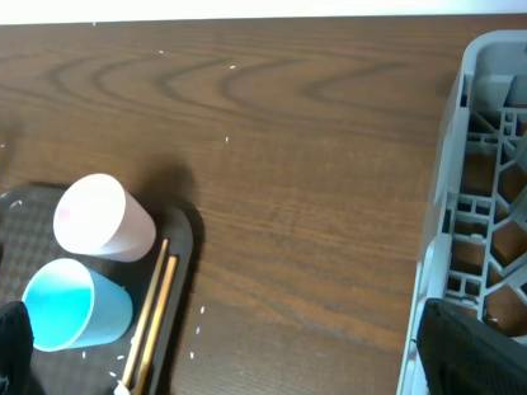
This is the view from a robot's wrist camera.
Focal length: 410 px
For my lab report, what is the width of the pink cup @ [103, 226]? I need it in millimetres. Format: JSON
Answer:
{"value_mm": 98}
